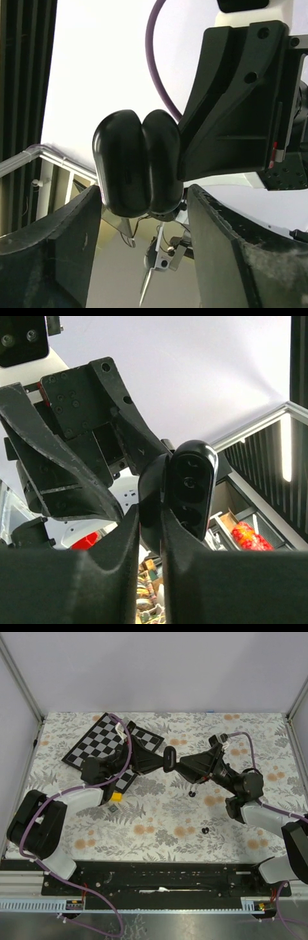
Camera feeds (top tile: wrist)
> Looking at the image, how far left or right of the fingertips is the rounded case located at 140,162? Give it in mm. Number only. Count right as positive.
-2
